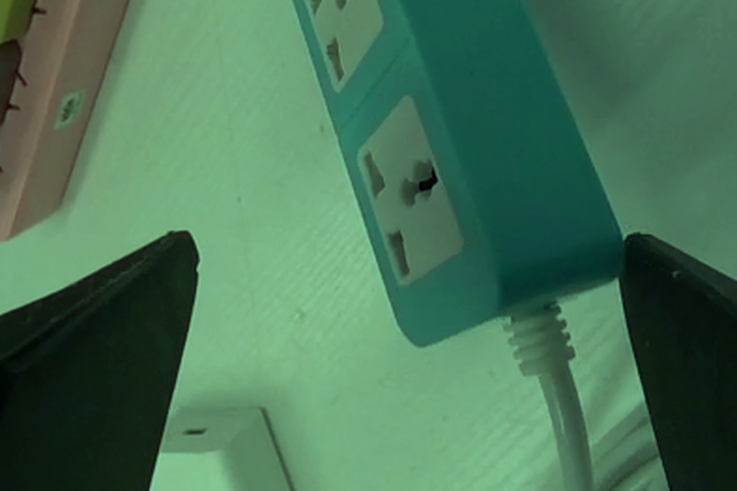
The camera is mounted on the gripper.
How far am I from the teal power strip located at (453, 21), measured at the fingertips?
4.7 cm from the fingertips.

